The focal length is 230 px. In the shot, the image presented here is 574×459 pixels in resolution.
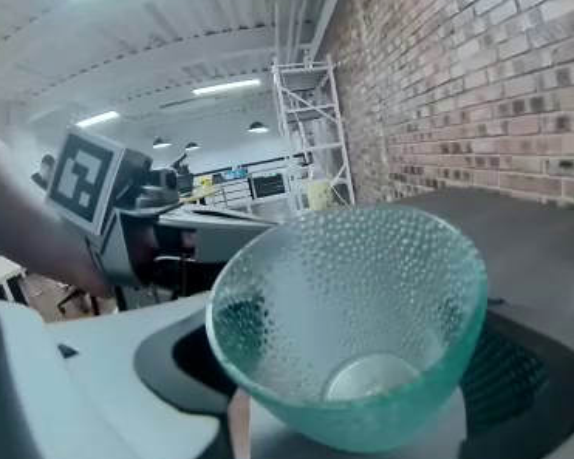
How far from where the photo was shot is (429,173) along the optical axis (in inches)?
38.12

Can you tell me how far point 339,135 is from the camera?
7.191 ft

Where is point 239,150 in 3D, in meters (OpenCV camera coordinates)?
(-1.011, -1.547, 4.613)

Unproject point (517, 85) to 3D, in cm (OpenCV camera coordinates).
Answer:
(63.4, -38.8, 36.3)

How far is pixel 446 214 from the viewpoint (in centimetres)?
58.1

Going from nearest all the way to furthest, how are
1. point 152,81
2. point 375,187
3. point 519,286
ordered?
point 519,286, point 375,187, point 152,81

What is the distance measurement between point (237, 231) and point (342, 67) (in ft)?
7.169

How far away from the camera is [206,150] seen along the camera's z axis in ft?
15.231

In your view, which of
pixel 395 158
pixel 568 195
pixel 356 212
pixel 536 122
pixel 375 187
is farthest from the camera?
pixel 375 187

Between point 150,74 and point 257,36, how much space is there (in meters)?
1.726

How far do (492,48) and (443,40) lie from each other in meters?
0.259

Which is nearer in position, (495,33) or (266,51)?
(495,33)

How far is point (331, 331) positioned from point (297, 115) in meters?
2.519

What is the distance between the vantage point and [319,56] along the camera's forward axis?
2448mm

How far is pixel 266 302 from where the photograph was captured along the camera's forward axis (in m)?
0.114

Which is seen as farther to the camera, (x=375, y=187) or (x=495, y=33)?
(x=375, y=187)

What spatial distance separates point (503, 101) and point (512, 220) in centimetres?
38.7

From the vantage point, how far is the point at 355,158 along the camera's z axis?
2066mm

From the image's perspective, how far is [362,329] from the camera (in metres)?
0.121

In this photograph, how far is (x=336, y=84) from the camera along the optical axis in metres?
2.058

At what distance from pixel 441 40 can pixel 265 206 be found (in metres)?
4.507

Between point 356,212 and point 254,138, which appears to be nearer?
point 356,212

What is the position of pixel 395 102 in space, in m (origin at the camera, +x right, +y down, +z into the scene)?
(0.588, -0.710, 1.079)
